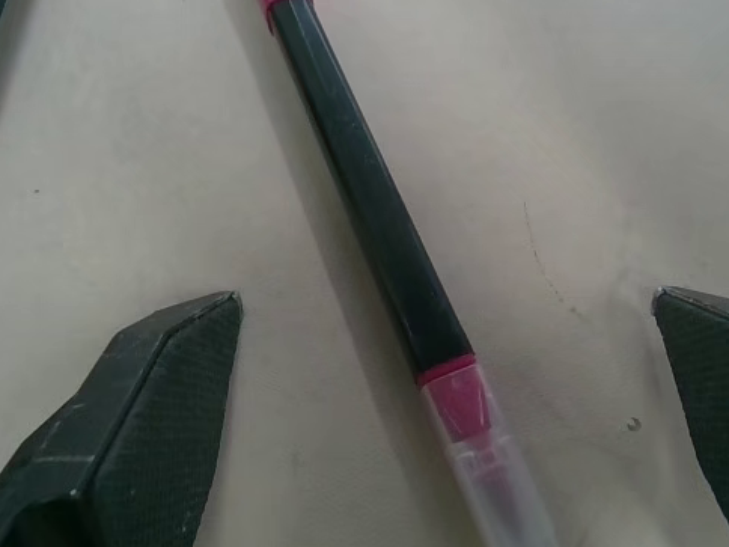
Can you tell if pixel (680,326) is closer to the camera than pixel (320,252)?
Yes
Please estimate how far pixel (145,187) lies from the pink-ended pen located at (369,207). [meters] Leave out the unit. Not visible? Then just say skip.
0.04
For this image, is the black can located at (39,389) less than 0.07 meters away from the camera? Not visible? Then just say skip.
skip
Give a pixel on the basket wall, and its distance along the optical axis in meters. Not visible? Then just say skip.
skip
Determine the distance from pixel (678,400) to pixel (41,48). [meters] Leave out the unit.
0.14
